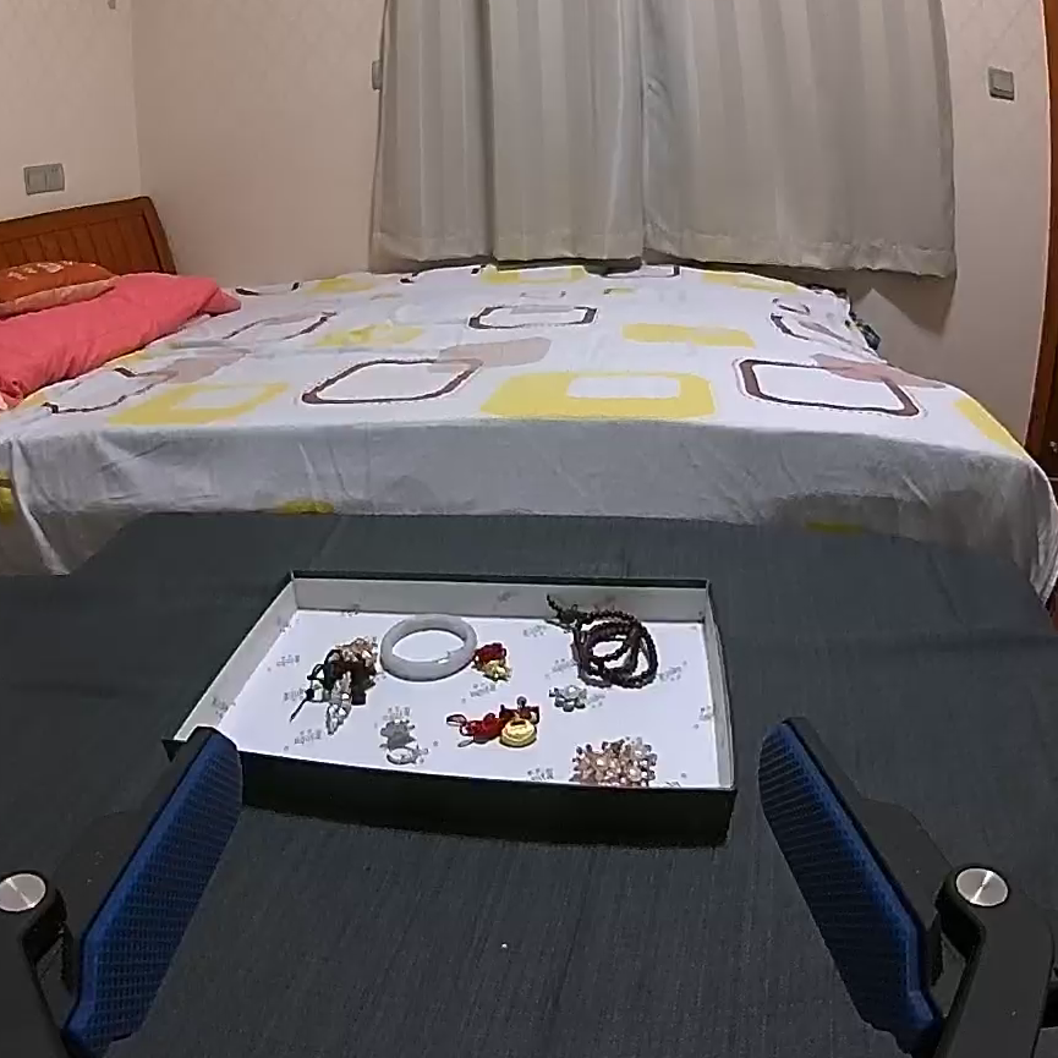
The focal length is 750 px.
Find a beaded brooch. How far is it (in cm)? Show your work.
Location: (613, 763)
Opposite edges: (573, 762), (657, 762)
Span in pixels = 657 − 573 = 84 px
Actual span ≈ 4.9 cm
Depth = focal length × actual span ÷ span in pixels = 750 × 4.9 ÷ 84 = 43.8 cm
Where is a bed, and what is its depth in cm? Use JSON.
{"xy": [440, 415], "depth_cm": 81.6}
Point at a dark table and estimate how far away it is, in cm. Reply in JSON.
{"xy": [491, 1003], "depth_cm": 28.6}
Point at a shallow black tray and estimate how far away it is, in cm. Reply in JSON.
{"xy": [718, 683], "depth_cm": 45.1}
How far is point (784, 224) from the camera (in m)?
1.795
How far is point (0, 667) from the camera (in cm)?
53.2
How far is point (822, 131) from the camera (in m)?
1.662
